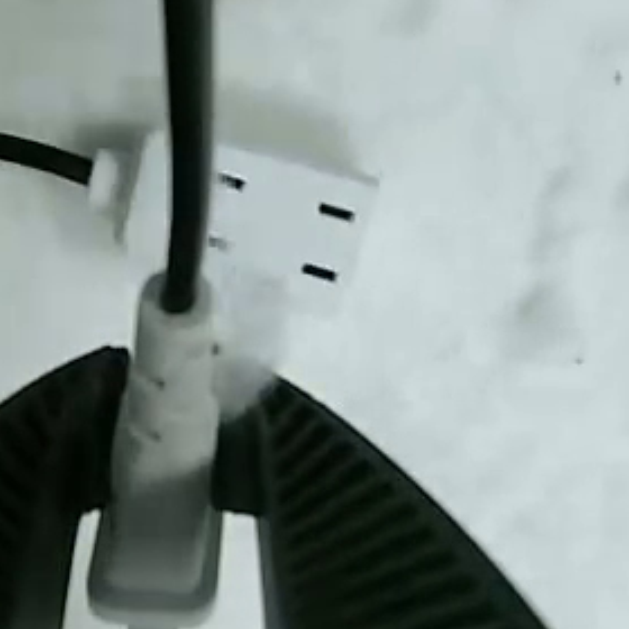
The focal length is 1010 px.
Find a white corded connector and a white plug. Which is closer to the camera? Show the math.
White corded connector: at (158, 547), depth ≈ 11.7 cm
White plug: at (286, 221), depth ≈ 20.0 cm
Comparison: 11.7 < 20.0
Closer to the camera: white corded connector
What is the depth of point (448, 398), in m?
0.22
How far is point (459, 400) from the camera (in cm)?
21.8
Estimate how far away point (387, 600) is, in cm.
9.2
